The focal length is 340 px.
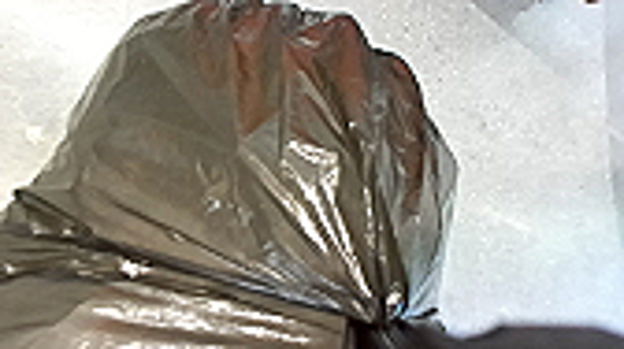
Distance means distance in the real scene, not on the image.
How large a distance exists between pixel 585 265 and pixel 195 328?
3.958ft

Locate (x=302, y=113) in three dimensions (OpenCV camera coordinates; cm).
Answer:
(-0.4, -2.6, 14.1)

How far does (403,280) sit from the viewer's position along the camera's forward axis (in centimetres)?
12.8

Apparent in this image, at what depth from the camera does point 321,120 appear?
14.1 centimetres

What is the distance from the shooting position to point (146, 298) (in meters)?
0.119

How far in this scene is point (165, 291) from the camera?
12.0 centimetres

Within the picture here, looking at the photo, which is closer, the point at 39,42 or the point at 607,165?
the point at 39,42

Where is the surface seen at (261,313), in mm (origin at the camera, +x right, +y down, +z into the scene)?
(-17, 48, 116)

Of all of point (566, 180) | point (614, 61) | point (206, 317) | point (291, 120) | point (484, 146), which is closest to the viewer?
point (206, 317)

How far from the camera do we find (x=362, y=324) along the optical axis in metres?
0.119

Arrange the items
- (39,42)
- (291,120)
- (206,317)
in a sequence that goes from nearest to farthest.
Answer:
(206,317) < (291,120) < (39,42)

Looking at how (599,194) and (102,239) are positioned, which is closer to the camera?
(102,239)

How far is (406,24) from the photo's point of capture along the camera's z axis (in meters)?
0.677

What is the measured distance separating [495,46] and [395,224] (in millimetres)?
867

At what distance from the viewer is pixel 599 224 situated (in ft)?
3.358

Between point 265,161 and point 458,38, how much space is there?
30.28 inches

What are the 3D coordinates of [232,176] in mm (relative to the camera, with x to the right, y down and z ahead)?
(-31, 1, 133)

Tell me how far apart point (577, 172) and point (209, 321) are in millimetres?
1186

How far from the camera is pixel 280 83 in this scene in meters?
0.149

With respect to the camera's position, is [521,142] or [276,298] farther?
[521,142]

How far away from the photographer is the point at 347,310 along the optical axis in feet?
0.392

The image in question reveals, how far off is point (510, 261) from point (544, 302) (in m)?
0.178

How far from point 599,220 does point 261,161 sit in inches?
50.13
